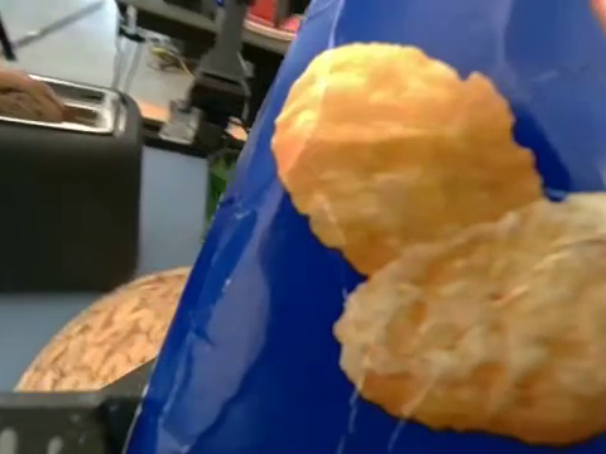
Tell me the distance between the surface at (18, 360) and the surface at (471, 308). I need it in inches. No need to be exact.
Close to 16 in.

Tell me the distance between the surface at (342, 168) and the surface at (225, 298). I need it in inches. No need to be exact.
Close to 1 in.

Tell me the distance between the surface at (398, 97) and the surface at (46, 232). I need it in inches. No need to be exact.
Close to 15 in.

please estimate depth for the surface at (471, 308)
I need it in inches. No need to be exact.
I'd estimate 2 in.

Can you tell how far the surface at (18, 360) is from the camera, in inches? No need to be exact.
It's about 13 in away.

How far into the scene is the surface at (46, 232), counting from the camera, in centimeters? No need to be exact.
That's 36 cm.

